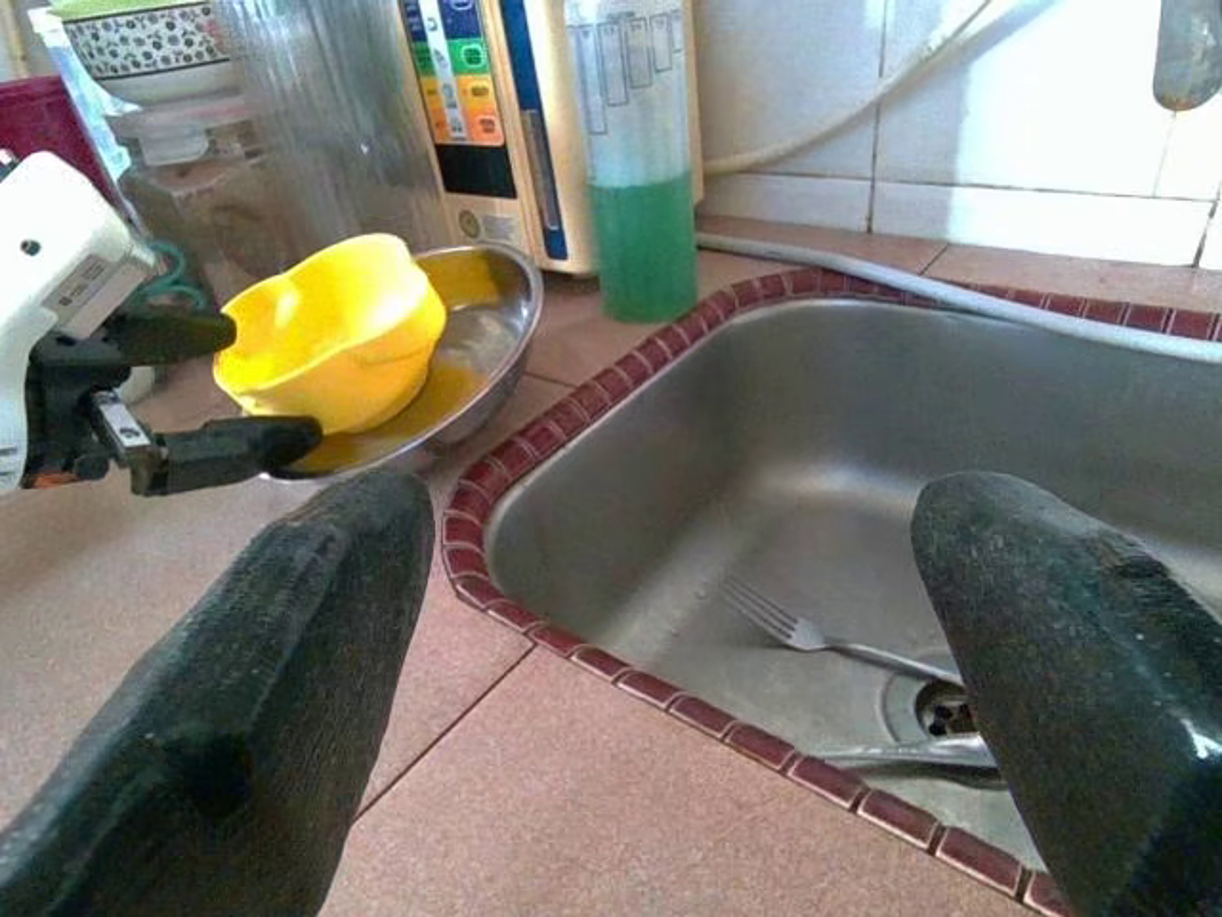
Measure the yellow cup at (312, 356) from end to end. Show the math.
Actual size ≈ 10.0 cm
Endpoints: (233, 397), (434, 294)
Apparent size = √((434 - 233)² + (397 - 294)²) = 226 px
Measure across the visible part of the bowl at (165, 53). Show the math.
Actual size ≈ 8.2 cm
Endpoints: (78, 57), (225, 51)
Apparent size = √((225 - 78)² + (57 - 51)²) = 147 px
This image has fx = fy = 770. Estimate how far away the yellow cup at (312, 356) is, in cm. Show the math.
Distance from the camera = focal length × actual size / apparent size = 770 × 10.0 / 226 = 34.1 cm
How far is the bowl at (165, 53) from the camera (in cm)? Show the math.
Distance from the camera = focal length × actual size / apparent size = 770 × 8.2 / 147 = 43.0 cm
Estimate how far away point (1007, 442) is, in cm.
46.0
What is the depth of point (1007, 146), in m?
0.472
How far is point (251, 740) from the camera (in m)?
0.057
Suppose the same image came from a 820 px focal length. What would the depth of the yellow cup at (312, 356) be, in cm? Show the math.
Distance from the camera = focal length × actual size / apparent size = 820 × 10.0 / 226 = 36.3 cm
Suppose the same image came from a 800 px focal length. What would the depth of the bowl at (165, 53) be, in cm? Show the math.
Distance from the camera = focal length × actual size / apparent size = 800 × 8.2 / 147 = 44.6 cm
